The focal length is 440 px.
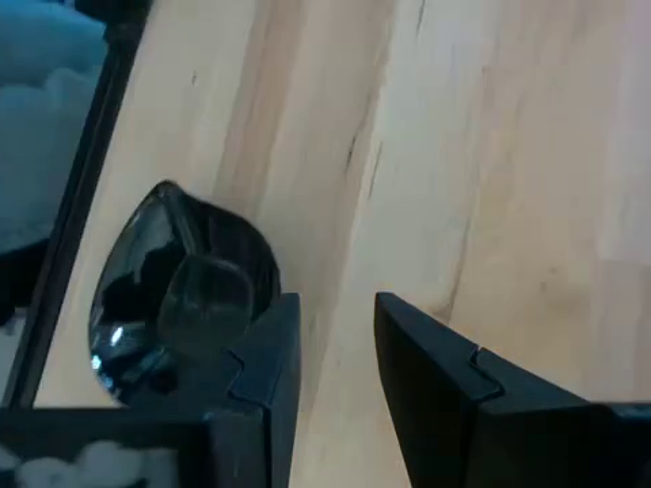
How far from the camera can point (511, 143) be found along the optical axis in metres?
0.177

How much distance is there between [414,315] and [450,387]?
26 mm

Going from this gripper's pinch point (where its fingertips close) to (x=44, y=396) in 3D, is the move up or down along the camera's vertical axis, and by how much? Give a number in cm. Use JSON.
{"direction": "down", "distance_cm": 5.7}

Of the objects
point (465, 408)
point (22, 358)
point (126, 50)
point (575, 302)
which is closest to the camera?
point (465, 408)

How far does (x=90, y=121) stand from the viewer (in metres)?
0.235

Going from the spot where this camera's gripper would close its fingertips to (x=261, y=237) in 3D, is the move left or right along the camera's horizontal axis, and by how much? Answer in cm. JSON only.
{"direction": "left", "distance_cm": 3.1}

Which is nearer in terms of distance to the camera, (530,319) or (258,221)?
(530,319)

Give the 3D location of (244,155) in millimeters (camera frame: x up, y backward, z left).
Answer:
(42, -207, 38)

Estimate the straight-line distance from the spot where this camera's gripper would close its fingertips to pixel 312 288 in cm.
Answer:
7.8

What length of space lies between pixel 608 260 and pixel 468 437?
130 millimetres

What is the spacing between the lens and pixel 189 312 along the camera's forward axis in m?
0.169

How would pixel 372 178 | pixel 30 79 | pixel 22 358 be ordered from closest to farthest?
pixel 372 178
pixel 22 358
pixel 30 79

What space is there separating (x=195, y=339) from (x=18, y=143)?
453mm

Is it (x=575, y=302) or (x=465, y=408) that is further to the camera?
(x=575, y=302)

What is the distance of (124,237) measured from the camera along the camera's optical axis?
0.183 metres

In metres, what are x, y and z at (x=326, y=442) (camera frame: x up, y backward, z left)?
(-0.078, -0.173, 0.000)

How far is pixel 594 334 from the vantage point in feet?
0.517

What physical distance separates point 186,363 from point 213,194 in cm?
8.0

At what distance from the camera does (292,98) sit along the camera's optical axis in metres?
0.207

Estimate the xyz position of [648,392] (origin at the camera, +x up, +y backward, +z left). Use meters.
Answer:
(-0.049, -0.150, -0.107)

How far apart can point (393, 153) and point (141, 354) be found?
13.3cm

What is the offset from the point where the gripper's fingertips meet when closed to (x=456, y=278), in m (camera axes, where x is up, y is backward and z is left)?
(0.004, -0.063, -0.045)

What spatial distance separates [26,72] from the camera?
1.718 feet

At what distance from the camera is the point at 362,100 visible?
0.197 m

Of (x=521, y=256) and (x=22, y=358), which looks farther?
(x=22, y=358)

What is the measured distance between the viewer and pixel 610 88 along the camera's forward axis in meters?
0.172

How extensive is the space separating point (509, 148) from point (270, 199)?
0.102 metres
